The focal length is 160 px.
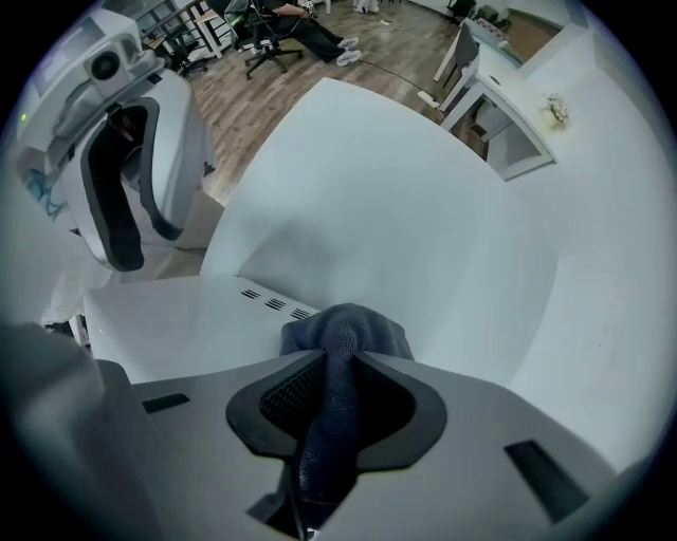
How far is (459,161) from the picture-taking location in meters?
0.274

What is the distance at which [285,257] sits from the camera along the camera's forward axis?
0.968ft

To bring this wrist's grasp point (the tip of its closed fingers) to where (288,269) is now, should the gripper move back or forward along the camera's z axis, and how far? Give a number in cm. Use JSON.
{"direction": "forward", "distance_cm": 19.0}

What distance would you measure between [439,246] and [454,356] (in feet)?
0.910

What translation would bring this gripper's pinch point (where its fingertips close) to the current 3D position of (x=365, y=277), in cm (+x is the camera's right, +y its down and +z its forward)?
(6.0, -4.3, 19.2)

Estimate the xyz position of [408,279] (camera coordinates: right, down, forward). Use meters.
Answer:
(0.142, 0.014, 0.301)

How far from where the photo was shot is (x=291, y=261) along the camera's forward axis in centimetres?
29.6

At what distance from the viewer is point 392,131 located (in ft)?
0.888

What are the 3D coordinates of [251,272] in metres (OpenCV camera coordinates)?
(-0.171, -0.001, 0.296)

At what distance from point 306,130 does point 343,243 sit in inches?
10.36

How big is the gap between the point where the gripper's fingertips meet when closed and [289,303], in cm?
17.1

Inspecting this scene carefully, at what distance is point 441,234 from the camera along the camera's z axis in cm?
29.3

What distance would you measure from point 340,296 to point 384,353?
191 mm

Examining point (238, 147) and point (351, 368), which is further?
point (238, 147)

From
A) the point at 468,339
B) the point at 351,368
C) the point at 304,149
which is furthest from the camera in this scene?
the point at 468,339

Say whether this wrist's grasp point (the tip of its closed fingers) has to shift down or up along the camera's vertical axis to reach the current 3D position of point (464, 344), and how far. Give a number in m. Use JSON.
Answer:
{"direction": "down", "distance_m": 0.129}

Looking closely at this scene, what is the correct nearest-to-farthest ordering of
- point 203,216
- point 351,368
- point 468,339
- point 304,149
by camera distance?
point 351,368 < point 304,149 < point 468,339 < point 203,216

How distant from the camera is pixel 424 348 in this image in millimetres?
315

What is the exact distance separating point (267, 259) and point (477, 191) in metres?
0.495

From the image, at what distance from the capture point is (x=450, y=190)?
0.928 ft

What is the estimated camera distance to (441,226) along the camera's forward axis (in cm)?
29.2

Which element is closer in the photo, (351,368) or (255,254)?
(351,368)

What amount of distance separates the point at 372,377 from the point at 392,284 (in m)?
0.240

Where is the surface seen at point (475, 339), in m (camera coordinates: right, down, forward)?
(0.355, 0.173, 0.317)

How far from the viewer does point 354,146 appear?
0.906 ft

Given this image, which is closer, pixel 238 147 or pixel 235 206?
pixel 235 206

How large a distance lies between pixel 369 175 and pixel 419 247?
172 millimetres
